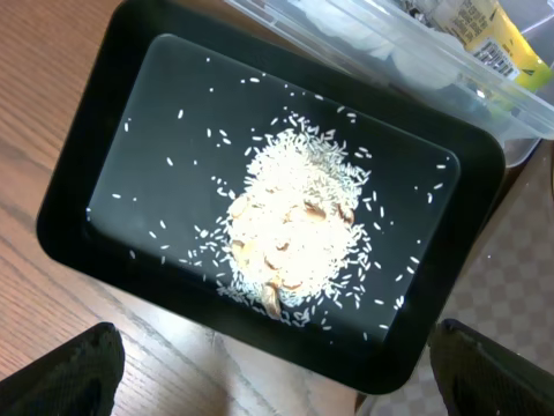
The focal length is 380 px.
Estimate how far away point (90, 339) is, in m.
0.081
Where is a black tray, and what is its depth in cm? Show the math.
Position in the image: (179, 65)
Opposite edges: (75, 118), (456, 274)
Size in the image = √((456 - 75)² + (274 - 118)²) = 412 px
Physical size ≈ 27.5 cm
Depth = focal length · physical size / size in the image = 380 · 27.5 / 412 = 25.4 cm
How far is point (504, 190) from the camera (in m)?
0.275
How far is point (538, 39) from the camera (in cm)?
26.4
